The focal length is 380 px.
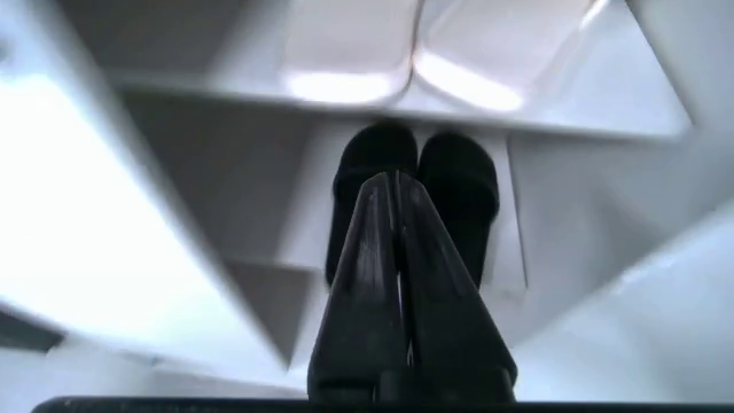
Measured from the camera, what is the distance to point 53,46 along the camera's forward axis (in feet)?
0.506

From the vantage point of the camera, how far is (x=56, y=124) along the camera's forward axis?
18.2 centimetres

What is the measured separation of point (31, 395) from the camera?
70.5cm

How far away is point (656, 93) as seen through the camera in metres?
0.226

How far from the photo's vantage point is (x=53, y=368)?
0.724m
